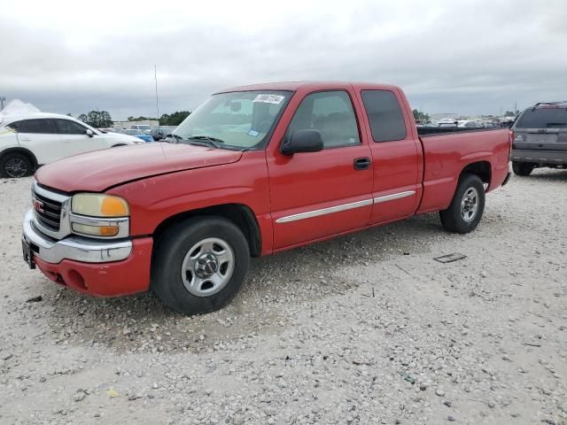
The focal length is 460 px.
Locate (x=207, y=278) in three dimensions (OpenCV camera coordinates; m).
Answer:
(-0.58, 0.51, 3.53)

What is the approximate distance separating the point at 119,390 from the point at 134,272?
31.0 inches

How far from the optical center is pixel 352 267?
4629 mm

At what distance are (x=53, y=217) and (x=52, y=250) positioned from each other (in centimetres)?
26

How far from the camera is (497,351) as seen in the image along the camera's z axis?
311 centimetres

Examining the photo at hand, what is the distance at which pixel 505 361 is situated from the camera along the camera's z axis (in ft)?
9.81

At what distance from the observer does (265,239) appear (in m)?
3.82

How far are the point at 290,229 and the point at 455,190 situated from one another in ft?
8.77

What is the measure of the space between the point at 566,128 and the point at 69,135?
11463mm

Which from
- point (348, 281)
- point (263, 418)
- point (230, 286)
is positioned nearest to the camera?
point (263, 418)

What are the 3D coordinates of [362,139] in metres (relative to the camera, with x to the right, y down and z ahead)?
(0.77, -0.71, 4.44)

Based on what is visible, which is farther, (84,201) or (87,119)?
(87,119)

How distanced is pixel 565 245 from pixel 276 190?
12.4 ft

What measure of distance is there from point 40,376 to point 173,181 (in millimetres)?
1491

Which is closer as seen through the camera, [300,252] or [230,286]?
[230,286]

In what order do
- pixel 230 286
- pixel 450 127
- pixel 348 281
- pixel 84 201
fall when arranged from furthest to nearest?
pixel 450 127
pixel 348 281
pixel 230 286
pixel 84 201

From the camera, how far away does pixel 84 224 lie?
3084mm

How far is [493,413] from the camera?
8.23ft

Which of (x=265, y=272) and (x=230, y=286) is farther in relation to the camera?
(x=265, y=272)

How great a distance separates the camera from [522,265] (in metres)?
4.76

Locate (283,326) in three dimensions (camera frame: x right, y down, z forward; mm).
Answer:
(3, 860, 3461)

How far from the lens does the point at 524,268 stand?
15.3 feet

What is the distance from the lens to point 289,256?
4.91m
